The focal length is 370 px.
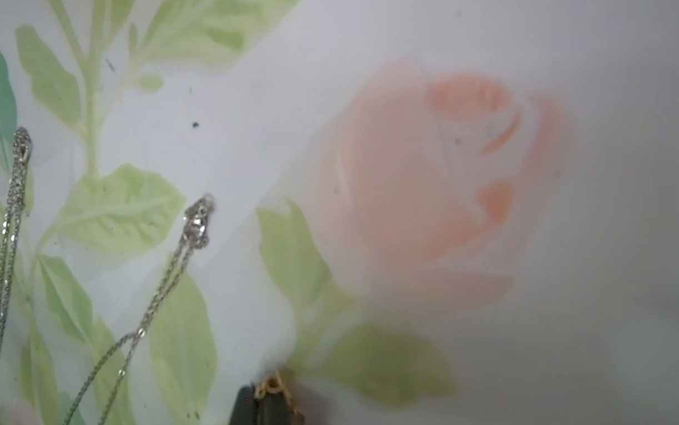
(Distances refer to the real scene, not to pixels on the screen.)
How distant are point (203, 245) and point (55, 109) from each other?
7.7 cm

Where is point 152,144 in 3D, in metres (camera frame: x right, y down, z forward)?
(-0.056, -0.019, 0.101)

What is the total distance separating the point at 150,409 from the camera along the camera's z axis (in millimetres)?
117

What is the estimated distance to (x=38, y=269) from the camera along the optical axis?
12.8 centimetres

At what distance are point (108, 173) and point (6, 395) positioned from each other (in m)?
0.128

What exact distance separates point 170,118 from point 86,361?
94mm

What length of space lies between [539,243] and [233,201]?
6.6cm

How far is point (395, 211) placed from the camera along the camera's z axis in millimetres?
83

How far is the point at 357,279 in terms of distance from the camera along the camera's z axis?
8.8 centimetres

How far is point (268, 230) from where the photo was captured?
9.3cm

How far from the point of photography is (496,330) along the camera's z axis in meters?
0.082

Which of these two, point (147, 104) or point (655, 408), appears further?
point (147, 104)

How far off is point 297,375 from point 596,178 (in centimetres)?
7.3

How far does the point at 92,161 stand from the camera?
110mm

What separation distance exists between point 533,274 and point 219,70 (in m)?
0.080

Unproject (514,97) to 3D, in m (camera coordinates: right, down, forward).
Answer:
(0.030, -0.019, 0.074)

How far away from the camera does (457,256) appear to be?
0.267 feet

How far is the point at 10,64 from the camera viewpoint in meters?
0.118

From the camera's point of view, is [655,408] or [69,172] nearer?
[655,408]

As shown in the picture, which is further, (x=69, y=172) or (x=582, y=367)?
(x=69, y=172)

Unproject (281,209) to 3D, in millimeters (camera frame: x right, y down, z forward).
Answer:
(-15, -1, 91)
